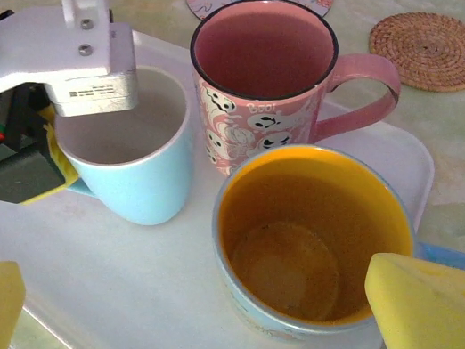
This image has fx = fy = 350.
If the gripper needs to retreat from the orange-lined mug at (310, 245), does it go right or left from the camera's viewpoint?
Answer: left
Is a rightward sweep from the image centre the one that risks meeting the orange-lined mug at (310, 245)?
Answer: yes
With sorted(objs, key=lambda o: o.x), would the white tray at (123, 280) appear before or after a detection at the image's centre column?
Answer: before
